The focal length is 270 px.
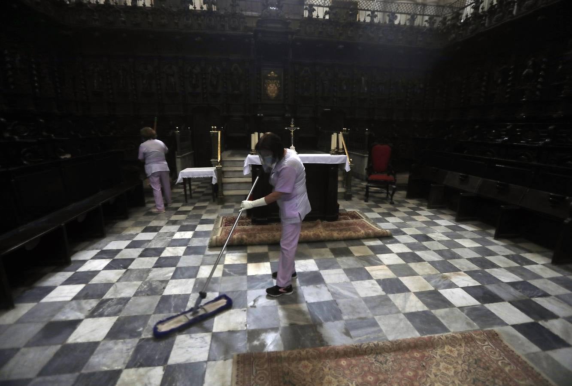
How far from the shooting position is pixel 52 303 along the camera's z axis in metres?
3.06

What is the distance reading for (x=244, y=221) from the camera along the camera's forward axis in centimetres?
550

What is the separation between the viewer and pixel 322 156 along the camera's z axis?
521 cm

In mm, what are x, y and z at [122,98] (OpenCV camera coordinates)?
(-6191, -3608, 10258)

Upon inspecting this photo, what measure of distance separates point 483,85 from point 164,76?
38.4 ft

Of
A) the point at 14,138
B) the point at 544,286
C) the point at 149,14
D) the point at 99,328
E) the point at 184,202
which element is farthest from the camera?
the point at 149,14

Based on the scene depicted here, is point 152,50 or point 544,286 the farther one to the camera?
point 152,50

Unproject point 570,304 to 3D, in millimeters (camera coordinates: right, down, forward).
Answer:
(3259, 1282, 3100)

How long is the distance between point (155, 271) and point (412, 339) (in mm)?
3241

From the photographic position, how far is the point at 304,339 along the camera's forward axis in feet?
8.39

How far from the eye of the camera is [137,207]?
6641mm

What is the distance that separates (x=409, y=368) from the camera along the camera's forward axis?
223 cm

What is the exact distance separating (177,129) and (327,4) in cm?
967

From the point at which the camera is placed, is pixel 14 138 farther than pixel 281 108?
No

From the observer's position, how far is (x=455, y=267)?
392 centimetres

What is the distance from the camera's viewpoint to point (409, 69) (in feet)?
38.3

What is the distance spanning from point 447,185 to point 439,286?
13.0 feet

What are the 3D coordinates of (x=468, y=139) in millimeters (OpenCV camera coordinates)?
(5677, -1659, 8391)

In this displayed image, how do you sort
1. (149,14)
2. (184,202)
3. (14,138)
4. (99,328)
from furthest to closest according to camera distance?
(149,14), (184,202), (14,138), (99,328)

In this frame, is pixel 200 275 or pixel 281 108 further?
pixel 281 108

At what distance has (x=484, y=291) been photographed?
3363 mm

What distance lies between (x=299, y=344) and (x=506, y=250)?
4028mm

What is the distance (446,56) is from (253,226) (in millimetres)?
11404
